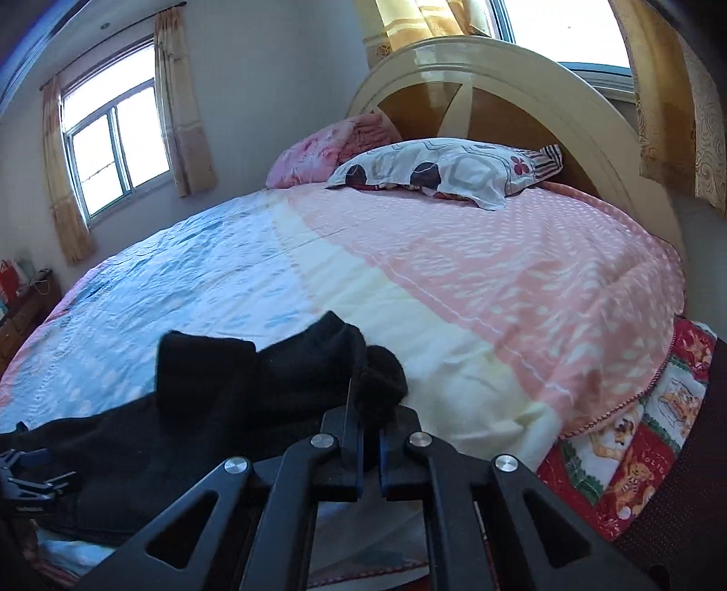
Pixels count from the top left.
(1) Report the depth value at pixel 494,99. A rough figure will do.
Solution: Approximately 55cm.
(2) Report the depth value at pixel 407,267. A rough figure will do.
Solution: Approximately 23cm.
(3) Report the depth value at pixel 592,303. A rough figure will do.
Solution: Approximately 12cm.
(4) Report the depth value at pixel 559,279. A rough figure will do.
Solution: Approximately 16cm.
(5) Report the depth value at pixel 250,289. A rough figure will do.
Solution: Approximately 30cm.
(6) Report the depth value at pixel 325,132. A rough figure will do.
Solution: Approximately 97cm.
